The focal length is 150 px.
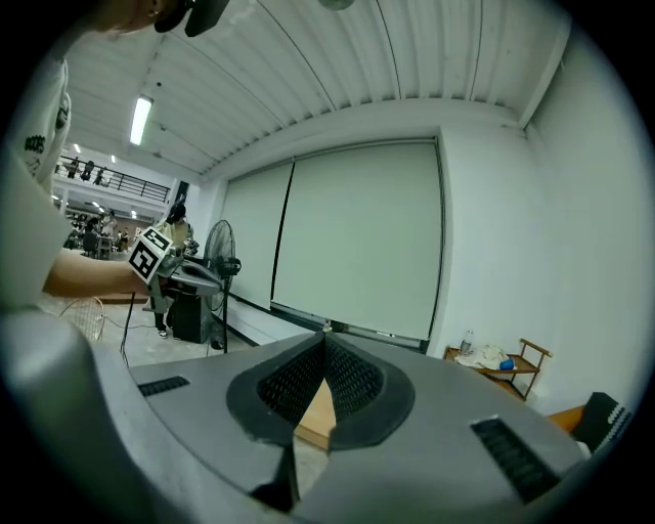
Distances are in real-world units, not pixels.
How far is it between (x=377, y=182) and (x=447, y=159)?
681 mm

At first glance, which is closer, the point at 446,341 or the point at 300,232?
the point at 446,341

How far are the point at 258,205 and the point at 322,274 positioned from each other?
1485 millimetres

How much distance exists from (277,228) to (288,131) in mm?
1321

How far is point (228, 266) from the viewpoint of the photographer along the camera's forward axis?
117.1 centimetres

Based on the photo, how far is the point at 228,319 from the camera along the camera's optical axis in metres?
1.944

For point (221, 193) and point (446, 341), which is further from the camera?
point (221, 193)

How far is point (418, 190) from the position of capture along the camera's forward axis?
123.8 centimetres

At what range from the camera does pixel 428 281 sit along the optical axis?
3.814 feet

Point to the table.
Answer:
(316, 415)

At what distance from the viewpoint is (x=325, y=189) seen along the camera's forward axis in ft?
5.367

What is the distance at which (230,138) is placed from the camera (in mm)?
1808

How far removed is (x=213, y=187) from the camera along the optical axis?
8.501ft

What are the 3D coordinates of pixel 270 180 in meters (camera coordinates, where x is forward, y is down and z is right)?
(2.057, -1.168, -0.855)

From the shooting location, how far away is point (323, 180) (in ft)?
5.435

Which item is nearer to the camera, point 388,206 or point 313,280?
point 388,206

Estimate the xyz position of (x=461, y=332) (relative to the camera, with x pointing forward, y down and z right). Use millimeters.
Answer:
(837, 518, 944)

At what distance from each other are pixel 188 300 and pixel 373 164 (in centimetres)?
255.1
